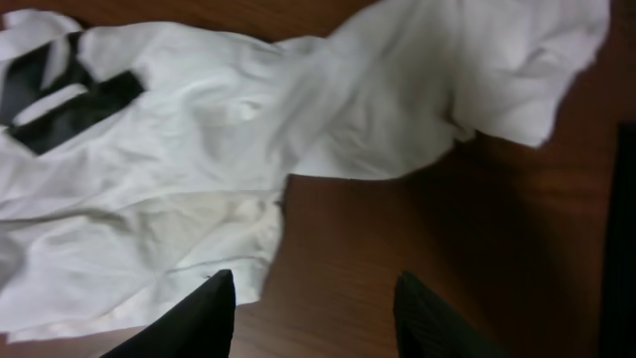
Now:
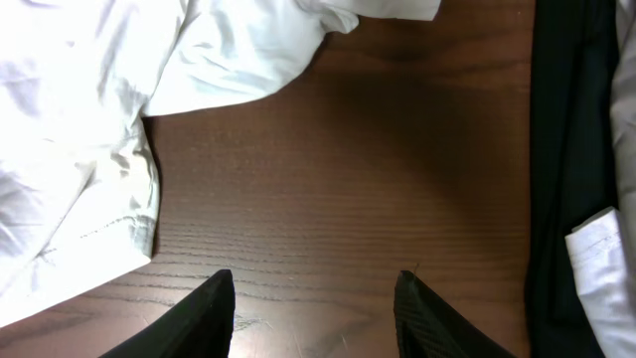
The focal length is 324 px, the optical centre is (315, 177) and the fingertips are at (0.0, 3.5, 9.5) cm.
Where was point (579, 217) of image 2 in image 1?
out of view
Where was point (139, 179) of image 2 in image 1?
[269, 225]
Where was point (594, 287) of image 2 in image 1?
out of view
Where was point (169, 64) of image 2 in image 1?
[320, 137]
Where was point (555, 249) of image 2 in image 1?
out of view
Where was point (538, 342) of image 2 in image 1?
out of view
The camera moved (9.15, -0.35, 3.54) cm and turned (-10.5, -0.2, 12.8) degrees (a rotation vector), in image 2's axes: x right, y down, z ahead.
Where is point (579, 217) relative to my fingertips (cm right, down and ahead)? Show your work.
Match in image 1: out of view, so can't triangulate
Estimated depth ≈ 22.9 cm
Right of the camera ≈ 19.0 cm
Down from the camera ≈ 2.8 cm
Offset = (right, down, depth) - fingertips = (19.0, 2.8, 22.9) - (0.0, 3.5, 9.5) = (19.0, -0.7, 13.4) cm
Would closing now pinch that exact spot? no
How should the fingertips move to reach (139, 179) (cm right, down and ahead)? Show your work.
Match in image 1: (269, 225)
Lens distortion: small
Without the rotation = (269, 225) rotated by (10.5, 0.2, -12.8) degrees = (276, 174)
Parallax in x = 276 - 139 = 137 px
Pixels from centre = 276 - 315 = -39 px
Depth = (focal length × move right - pixels from centre × move ahead) / parallax = (324 × 9.15 - (-39) × 3.54) / 137 = (2964.6 - (-138.06)) / 137 = 3102.66 / 137 = 22.6 cm
Right of the camera = (x - centre x) × depth / focal length = (139 - 315) × 22.6 / 324 = -12.3 cm
Down from the camera = (y - centre y) × depth / focal length = (179 - 177) × 22.6 / 324 = 0.1 cm
Offset = (right, down, depth) - fingertips = (-12.3, 0.1, 22.6) - (0.0, 3.5, 9.5) = (-12.3, -3.4, 13.1) cm
Would closing now pinch that exact spot? no
